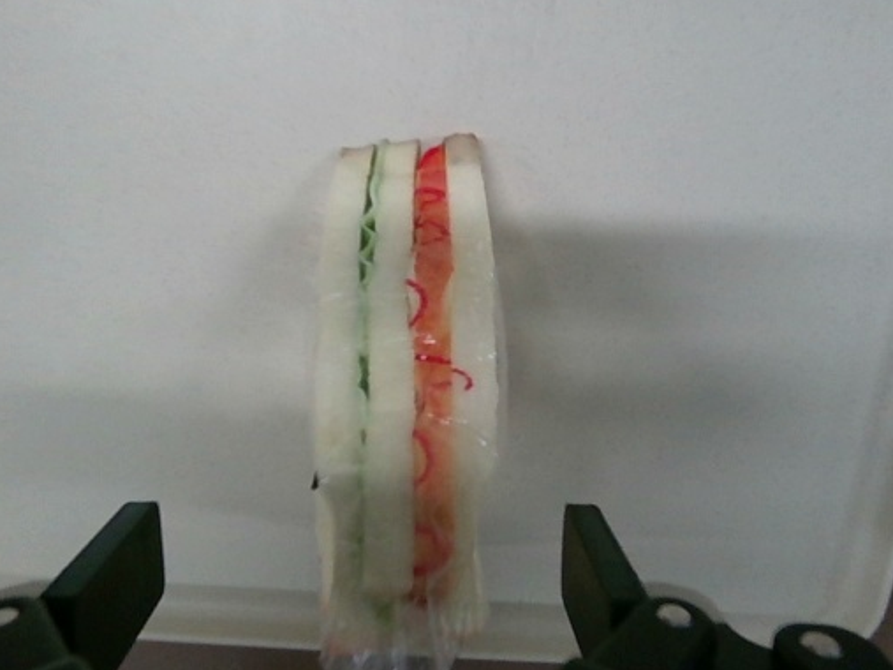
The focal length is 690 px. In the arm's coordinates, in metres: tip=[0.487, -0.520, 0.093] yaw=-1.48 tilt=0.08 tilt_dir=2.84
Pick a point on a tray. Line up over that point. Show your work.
Tray: pixel (110, 96)
Where the gripper would land: (368, 513)
Gap right in the image ≈ -0.091 m
Gap up in the image ≈ 0.102 m
Image right, in the arm's axes = (cos(yaw), sin(yaw)) = (cos(-1.48), sin(-1.48)) = (0.091, -0.996)
Image up, in the arm's axes = (-sin(yaw), cos(yaw)) = (0.996, 0.091)
Move = gap right × image right + gap up × image up = -0.091 × (0.091, -0.996) + 0.102 × (0.996, 0.091) = (0.093, 0.100) m
Goal = tip + move = (0.487, -0.520) + (0.093, 0.100) = (0.580, -0.420) m
Length of the move = √(0.093² + 0.100²) = 0.137 m
Lined up before the move (within 0.02 m)? 0.137 ≥ 0.02, so no
